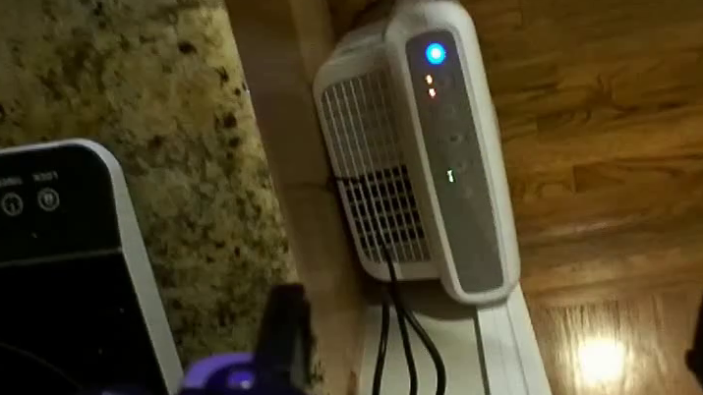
Straight-line distance, the white appliance at pixel (424,144) to the point at (370,302): 11.3 inches.
The distance from the camera to the white appliance at pixel (424,144) is 37.2 inches.
The nearer to the camera, of the point at (402,75) and the point at (370,302), is the point at (402,75).
distance from the point at (402,75) to the point at (357,285) is roughly 13.5 inches
